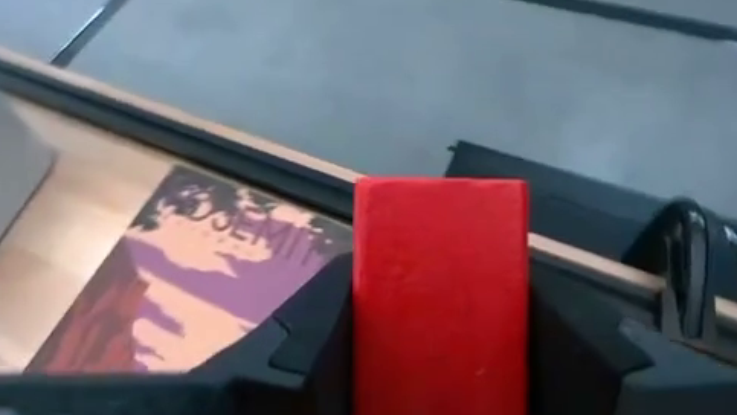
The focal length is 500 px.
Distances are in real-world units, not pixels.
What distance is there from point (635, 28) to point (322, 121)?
0.917 metres

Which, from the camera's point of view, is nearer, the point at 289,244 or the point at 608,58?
the point at 289,244

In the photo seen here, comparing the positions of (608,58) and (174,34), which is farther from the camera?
(174,34)

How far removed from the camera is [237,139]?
1.099 feet

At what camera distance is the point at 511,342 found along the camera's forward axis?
8.2 cm

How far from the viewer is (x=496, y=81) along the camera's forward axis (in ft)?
4.358

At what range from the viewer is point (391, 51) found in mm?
1429

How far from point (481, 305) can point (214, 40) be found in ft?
5.316

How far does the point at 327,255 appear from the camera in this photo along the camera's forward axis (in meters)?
0.295

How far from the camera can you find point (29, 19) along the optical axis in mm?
1661

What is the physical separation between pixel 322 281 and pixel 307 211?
220 mm

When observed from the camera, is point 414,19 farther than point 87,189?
Yes

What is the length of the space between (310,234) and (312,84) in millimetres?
1160

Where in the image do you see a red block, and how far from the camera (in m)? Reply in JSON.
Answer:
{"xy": [440, 315], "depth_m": 0.082}

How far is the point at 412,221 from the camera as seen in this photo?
8.4cm

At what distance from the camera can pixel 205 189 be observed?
1.085ft

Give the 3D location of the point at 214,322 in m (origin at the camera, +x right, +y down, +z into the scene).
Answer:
(-0.088, 0.066, 0.285)

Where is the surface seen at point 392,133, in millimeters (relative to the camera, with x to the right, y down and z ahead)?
(64, -193, 1286)
